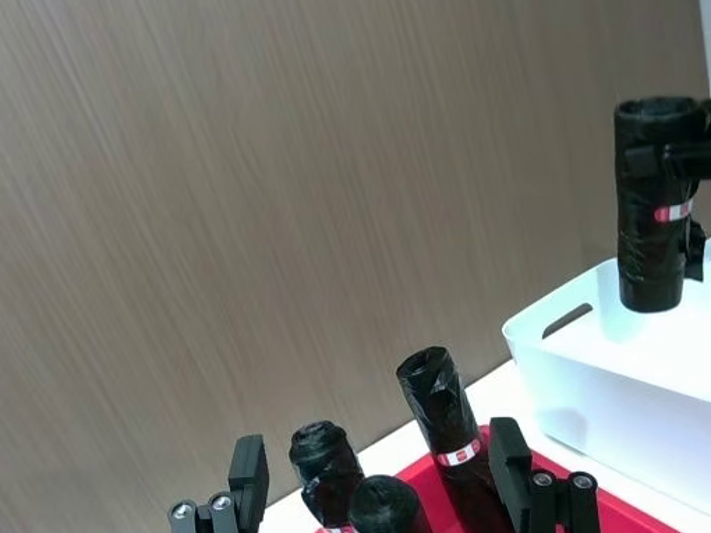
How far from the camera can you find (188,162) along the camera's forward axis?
493mm

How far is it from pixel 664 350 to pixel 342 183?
38.2 cm

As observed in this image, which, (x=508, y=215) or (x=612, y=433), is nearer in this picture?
(x=612, y=433)

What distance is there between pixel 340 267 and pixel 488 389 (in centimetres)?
23.4

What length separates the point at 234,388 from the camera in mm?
537

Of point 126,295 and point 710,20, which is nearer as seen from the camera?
point 126,295

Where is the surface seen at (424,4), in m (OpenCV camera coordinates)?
(0.072, -0.272, 0.570)

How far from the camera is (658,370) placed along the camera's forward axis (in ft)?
1.856

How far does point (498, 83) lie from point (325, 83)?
21.1 cm

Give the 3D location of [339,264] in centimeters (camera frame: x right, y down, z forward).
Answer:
(-1.7, -0.2, 56.9)

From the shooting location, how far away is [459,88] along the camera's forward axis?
0.602m

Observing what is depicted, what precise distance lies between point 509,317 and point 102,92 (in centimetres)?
50.4

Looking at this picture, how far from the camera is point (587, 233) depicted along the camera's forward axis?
71.5cm

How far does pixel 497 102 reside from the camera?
625 millimetres

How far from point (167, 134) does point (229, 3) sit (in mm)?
131

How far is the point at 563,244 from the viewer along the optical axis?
0.700 metres

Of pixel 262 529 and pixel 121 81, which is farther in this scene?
pixel 262 529

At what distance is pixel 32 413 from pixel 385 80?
45.0cm

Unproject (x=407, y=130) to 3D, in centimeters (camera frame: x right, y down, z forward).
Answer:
(5.5, -14.4, 58.3)

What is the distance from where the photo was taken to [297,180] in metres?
0.539

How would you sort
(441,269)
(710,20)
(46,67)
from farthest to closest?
(710,20), (441,269), (46,67)

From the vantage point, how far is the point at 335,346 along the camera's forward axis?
579mm

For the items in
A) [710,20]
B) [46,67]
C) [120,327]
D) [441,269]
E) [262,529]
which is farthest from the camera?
[710,20]
